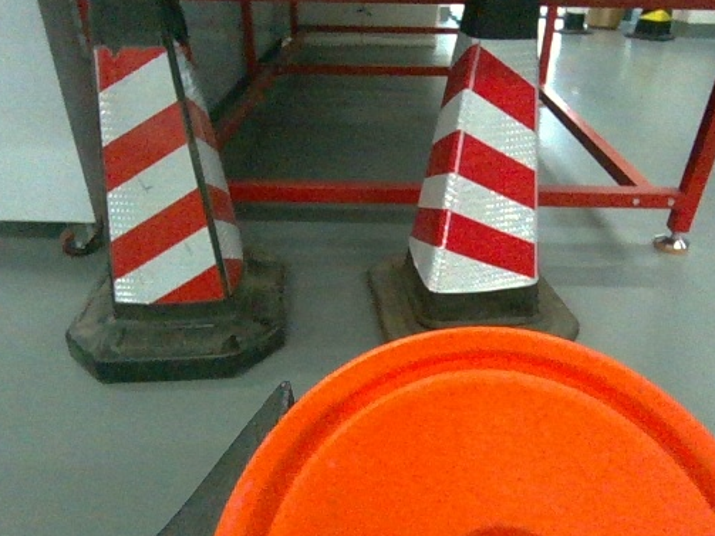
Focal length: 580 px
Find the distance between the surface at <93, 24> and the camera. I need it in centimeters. 78.6 centimeters
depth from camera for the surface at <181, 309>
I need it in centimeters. 95.6 centimeters
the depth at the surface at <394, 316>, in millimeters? 1051 millimeters
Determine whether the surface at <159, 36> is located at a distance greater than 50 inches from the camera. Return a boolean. false
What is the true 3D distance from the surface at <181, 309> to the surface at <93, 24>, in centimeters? 43.7 centimeters
